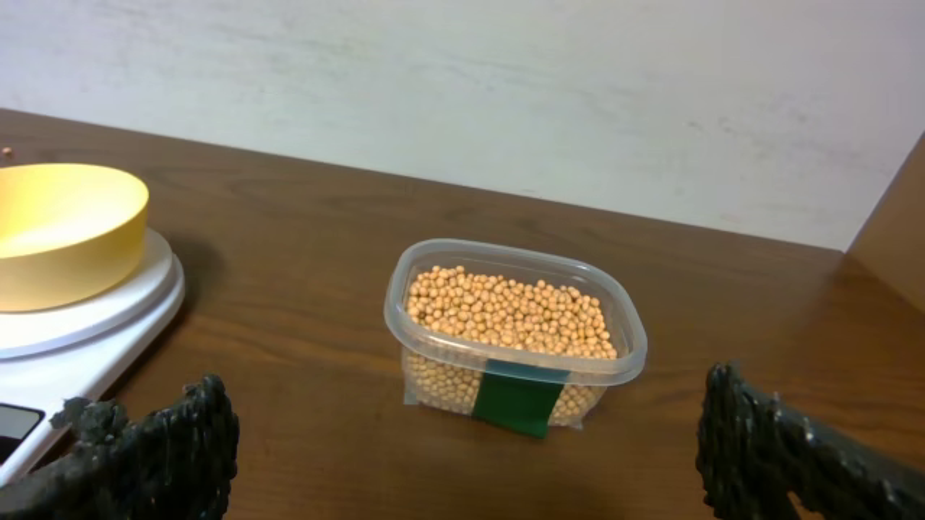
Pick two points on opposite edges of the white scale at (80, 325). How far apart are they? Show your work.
True size ≈ 6.0 cm
Edge pixels: (30, 312), (107, 386)
Size in pixels = sqrt((107 - 30)^2 + (386 - 312)^2) = 107 px
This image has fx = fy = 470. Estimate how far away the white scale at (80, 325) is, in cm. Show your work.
Depth = focal length * true size / size in pixels = 470 * 6.0 / 107 = 26.4 cm
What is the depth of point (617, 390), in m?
0.339
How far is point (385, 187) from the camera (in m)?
0.575
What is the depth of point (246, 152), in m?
0.603
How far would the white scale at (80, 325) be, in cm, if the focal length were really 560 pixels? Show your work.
Depth = focal length * true size / size in pixels = 560 * 6.0 / 107 = 31.4 cm
